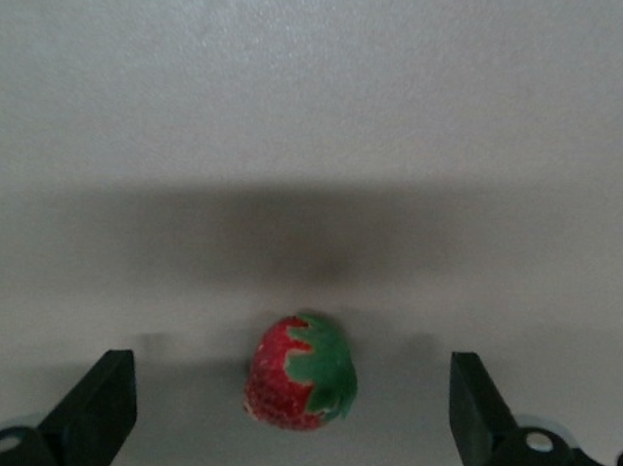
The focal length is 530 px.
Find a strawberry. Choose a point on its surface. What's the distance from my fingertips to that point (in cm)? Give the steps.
Where the fingertips would meet: pixel (294, 364), depth ≈ 16.4 cm
Strawberry: pixel (303, 377), depth ≈ 14.3 cm
Ahead = object depth - fingertip depth = 14.3 - 16.4 = -2.1 cm
Right of the fingertips ≈ 0.4 cm
Down from the fingertips ≈ -0.4 cm
Distance = √(ahead² + right² + down²) = √((-2.1)² + 0.4² + (-0.4)²) = 2.2 cm
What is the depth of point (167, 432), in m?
0.16
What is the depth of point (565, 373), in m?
0.17
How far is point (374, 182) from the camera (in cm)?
16.0
